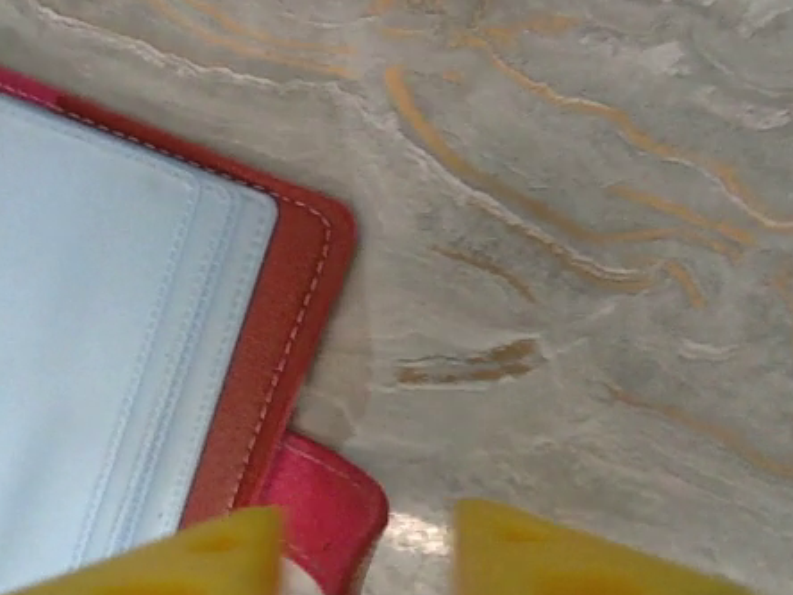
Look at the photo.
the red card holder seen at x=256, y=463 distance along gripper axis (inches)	1.1
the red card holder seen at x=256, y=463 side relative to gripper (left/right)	left
